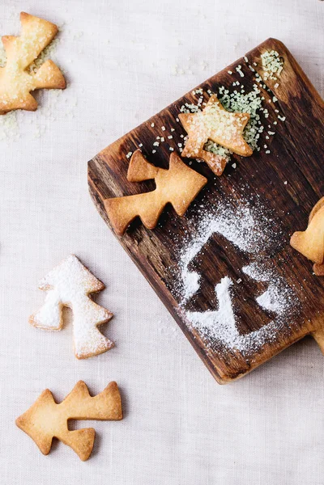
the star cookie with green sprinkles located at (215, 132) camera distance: 625mm.
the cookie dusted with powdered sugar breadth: 60mm.
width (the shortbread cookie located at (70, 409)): 59mm.
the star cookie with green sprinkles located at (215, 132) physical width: 52mm.
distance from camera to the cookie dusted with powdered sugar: 654mm.
